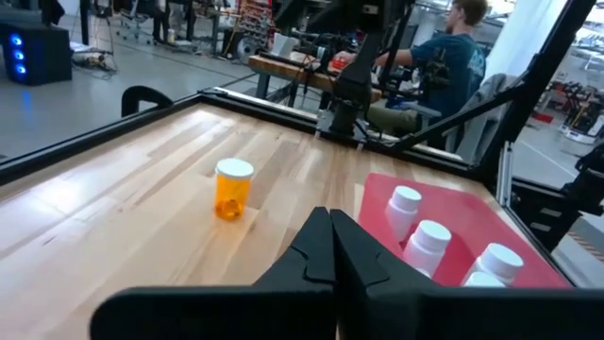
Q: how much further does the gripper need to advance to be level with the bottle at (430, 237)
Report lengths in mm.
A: about 191 mm
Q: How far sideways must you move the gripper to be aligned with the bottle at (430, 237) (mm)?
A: 127 mm to the right
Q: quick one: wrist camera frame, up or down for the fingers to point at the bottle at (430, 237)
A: down
